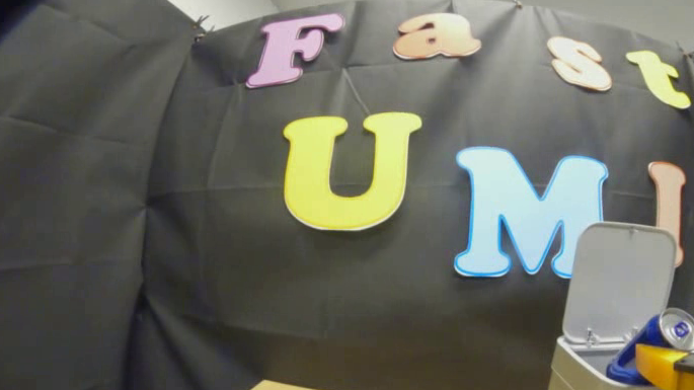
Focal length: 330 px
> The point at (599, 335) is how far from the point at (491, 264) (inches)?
The distance is about 13.0 in.
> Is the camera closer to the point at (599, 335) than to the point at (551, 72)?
yes
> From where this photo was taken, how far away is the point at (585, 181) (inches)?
Approximately 26.9 in.
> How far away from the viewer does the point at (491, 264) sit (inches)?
26.7 in from the camera.
